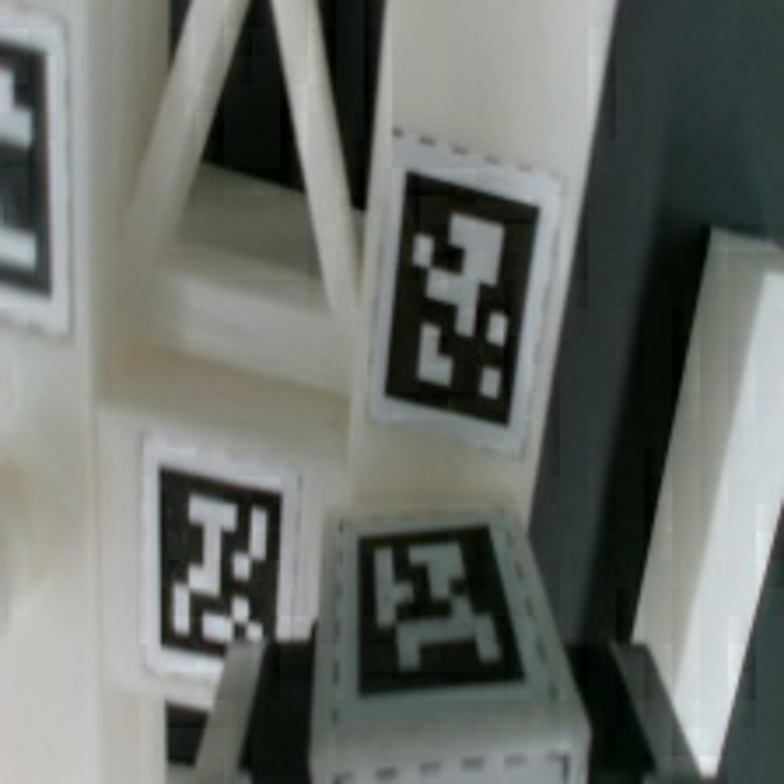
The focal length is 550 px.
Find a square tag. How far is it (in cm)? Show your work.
Location: (467, 264)
Opposite edges: (379, 284), (542, 304)
Span in pixels = sqrt((542 - 379)^2 + (304 - 284)^2) = 164 px
Actual span ≈ 2.6 cm
Distance = focal length * actual span / span in pixels = 550 * 2.6 / 164 = 8.7 cm
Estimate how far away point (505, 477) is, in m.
0.093
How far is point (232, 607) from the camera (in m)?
0.102
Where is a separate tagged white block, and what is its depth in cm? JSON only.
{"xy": [722, 488], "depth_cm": 17.0}
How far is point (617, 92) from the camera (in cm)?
17.4
